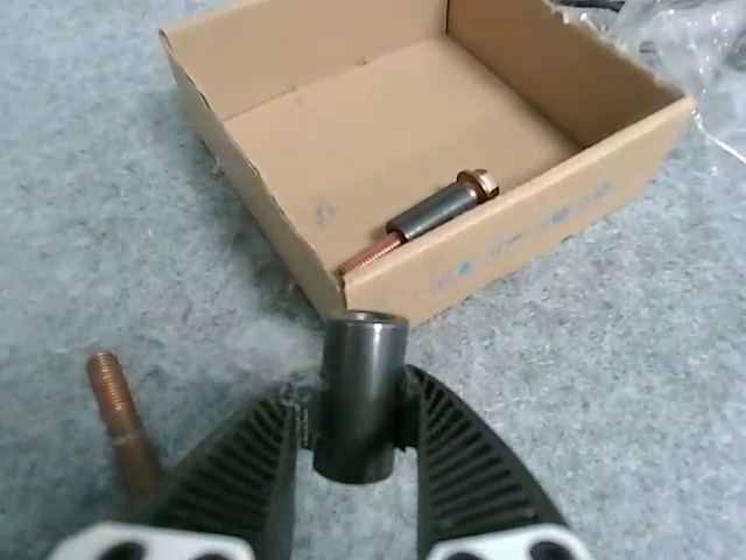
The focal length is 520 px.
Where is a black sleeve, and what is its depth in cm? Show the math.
Location: (358, 380)
Edges: (319, 392), (400, 402)
Size in the image = √((400 − 319)² + (402 − 392)²) = 82 px
True size ≈ 1.9 cm
Distance = focal length × true size / size in the image = 520 × 1.9 / 82 = 12.0 cm
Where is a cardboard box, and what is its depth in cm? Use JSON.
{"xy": [268, 82], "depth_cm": 25.7}
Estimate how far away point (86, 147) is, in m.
0.252
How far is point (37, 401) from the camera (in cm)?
18.2
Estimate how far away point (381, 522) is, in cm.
16.2
